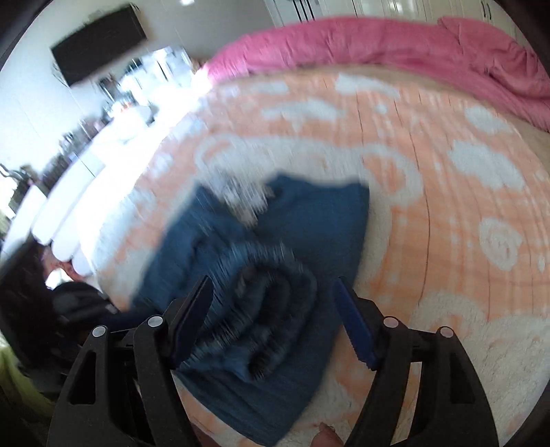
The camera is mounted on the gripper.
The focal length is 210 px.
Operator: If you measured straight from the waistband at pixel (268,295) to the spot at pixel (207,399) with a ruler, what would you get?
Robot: about 10.5cm
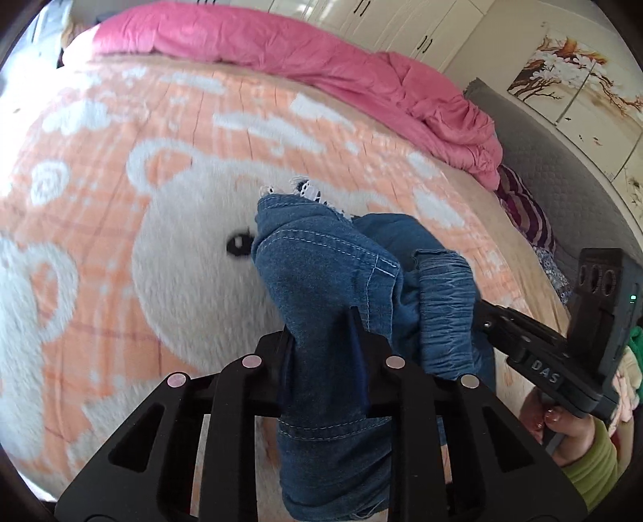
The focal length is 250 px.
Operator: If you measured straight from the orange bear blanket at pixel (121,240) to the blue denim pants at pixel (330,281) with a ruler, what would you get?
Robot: about 16.6cm
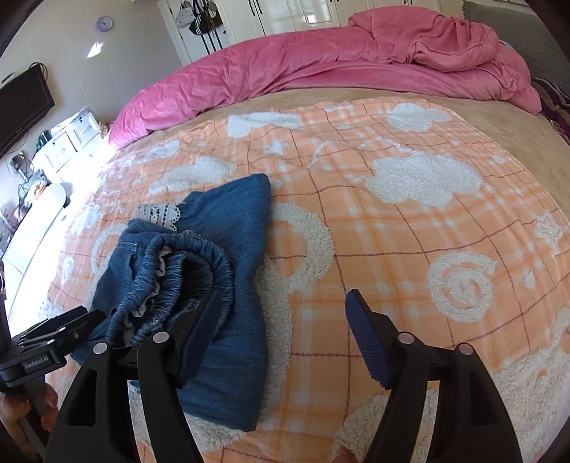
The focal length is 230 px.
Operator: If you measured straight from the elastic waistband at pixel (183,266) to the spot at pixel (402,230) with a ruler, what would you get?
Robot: about 18.1cm
